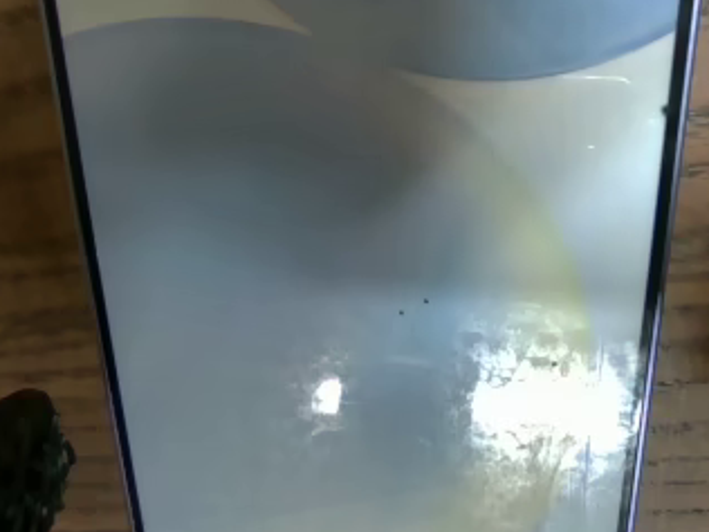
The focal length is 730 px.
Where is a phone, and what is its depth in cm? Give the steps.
Location: (371, 52)
Endpoints: (79, 224), (669, 224)
Size in the image = 669 - 79 = 590 px
Actual size ≈ 7.5 cm
Depth = focal length · actual size / size in the image = 730 · 7.5 / 590 = 9.3 cm
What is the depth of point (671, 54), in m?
0.083
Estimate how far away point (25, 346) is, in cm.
10.9
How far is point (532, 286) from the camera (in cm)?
9.3
